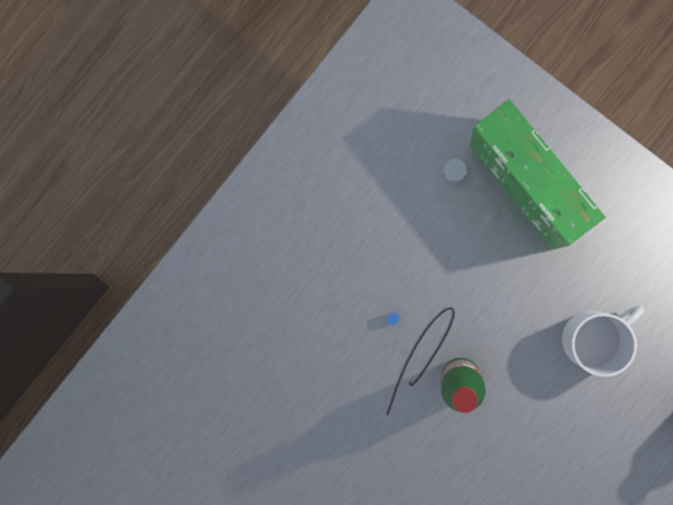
Q1. distance camera point <560, 181>
In cm, please. Return JSON.
A1. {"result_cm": 101}

Q2. Does point <453, 14> appear closer to the camera than point <60, 372> in this picture? Return JSON.
A2. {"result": true}

Q3. Is the camera more than 200 cm away from the box at <534, 176>? Return JSON.
A3. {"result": false}

Q4. How far away does point <274, 356> sit from the point where this was shot? In cm, please. Return JSON.
A4. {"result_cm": 122}

Q5. What is the true 3D distance from the box at <534, 176> to point <624, 334>? In cm, please. Return JSON.
A5. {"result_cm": 28}

